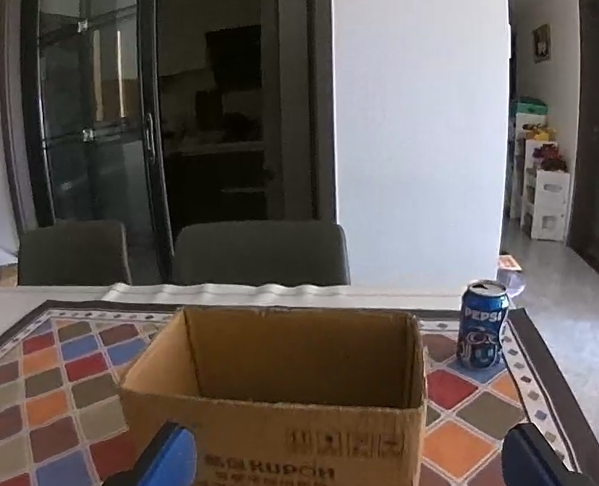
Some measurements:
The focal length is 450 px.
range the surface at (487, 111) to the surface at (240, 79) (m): 2.0
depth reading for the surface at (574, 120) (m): 3.0
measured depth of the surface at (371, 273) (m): 1.6
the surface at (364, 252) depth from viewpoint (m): 1.6
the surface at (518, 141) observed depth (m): 3.6
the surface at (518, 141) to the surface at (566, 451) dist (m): 3.9
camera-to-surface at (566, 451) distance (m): 0.4
